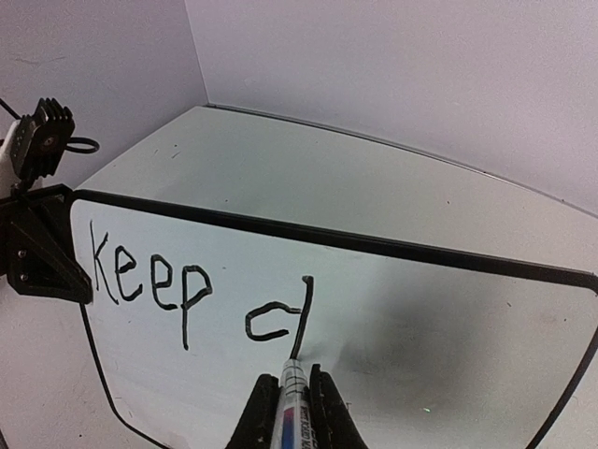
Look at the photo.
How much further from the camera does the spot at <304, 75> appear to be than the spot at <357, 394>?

456 millimeters.

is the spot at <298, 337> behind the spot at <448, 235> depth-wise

No.

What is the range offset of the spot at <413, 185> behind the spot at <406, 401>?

324 millimeters.

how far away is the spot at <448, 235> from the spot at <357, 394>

300 millimeters.

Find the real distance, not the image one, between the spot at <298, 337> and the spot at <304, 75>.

570 millimeters.

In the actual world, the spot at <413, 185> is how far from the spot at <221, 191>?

290 millimeters.

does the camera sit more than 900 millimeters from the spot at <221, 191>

No.

